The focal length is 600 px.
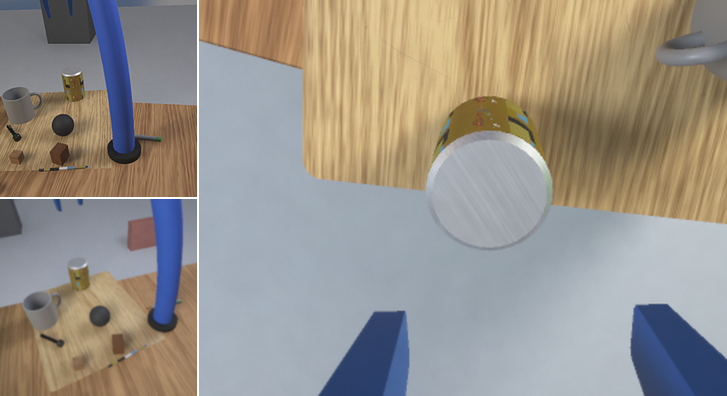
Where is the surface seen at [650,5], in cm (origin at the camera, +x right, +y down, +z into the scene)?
(12.8, -13.2, 41.0)

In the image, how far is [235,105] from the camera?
3.842 feet

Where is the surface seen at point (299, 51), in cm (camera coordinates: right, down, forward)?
(-11.5, -10.3, 42.9)

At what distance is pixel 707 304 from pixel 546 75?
3.390 feet

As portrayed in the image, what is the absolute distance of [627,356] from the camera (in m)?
1.343

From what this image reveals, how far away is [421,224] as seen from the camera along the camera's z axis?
4.087ft

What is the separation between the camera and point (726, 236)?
1231 mm

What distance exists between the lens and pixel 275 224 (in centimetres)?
125.7

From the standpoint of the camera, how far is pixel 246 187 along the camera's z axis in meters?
1.230

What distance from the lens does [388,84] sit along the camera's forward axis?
0.435 meters

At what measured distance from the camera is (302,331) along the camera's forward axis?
1346 millimetres

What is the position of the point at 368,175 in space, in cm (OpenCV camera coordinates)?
(-7.2, -1.7, 46.0)

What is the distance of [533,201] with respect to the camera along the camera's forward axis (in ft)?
1.132

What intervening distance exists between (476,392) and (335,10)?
1.141 meters

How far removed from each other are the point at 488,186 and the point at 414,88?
12.7 cm
